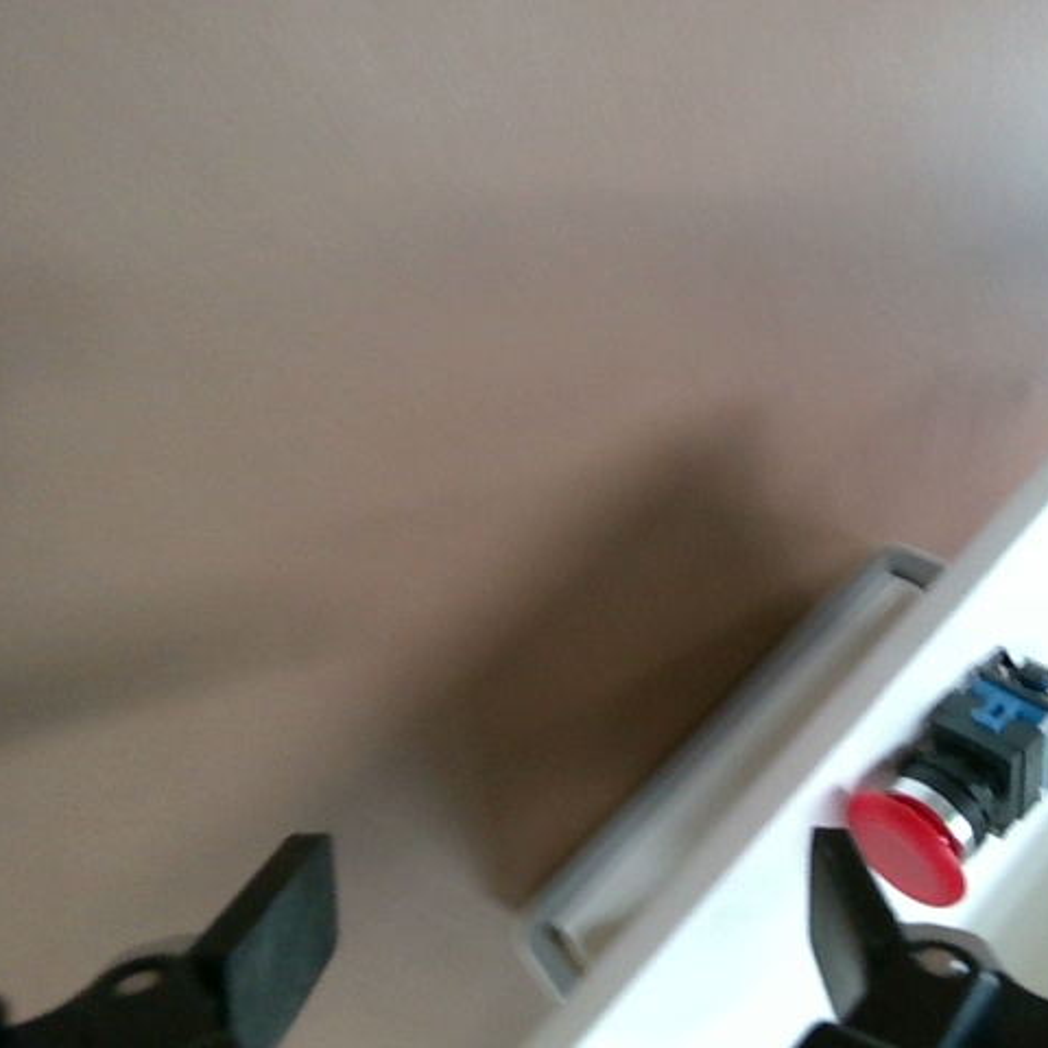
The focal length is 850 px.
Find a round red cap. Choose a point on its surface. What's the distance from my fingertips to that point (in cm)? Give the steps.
Where the fingertips would meet: pixel (575, 853), depth ≈ 16.4 cm
Round red cap: pixel (900, 835), depth ≈ 28.5 cm
Ahead = object depth − fingertip depth = 28.5 − 16.4 = 12.1 cm
Right of the fingertips ≈ 10.2 cm
Down from the fingertips ≈ 4.0 cm
Straight-line distance = √(ahead² + right² + down²) = √(12.1² + 10.2² + 4.0²) = 16.3 cm
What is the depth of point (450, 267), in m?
0.277
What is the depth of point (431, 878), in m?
0.371
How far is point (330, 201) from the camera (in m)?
0.249
